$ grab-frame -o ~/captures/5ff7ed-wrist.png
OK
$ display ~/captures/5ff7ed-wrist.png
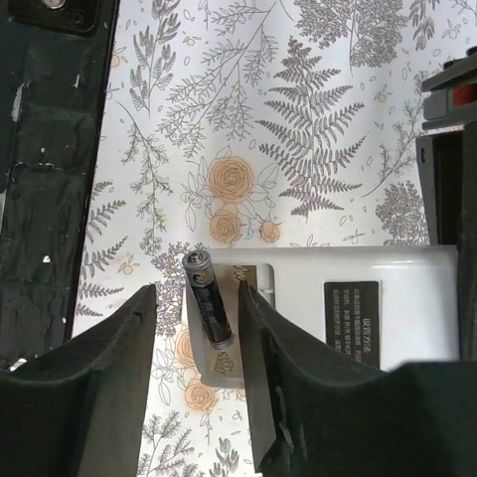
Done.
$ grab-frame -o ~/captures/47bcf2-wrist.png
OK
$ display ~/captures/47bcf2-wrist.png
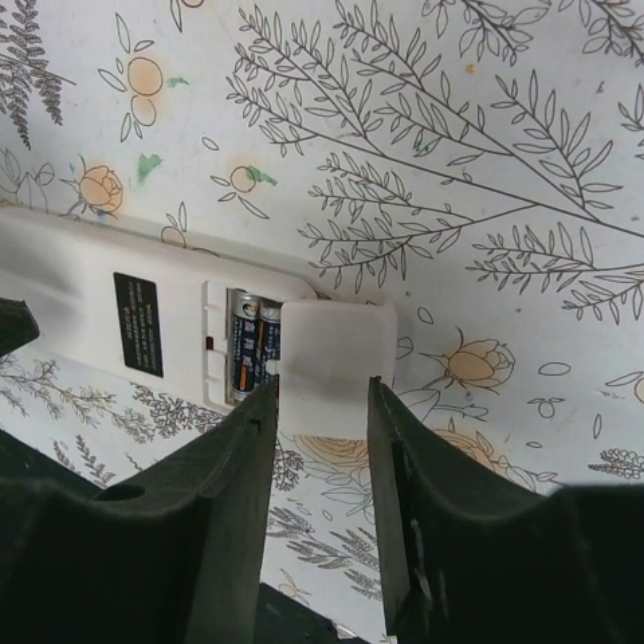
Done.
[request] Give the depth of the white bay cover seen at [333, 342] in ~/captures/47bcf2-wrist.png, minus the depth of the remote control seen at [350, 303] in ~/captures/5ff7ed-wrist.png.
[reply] 29 millimeters
